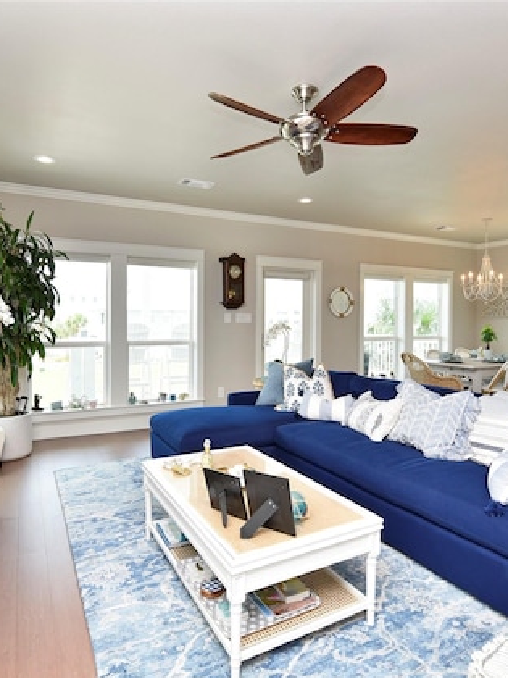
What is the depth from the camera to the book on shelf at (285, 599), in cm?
192.8
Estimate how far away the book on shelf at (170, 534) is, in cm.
255.3
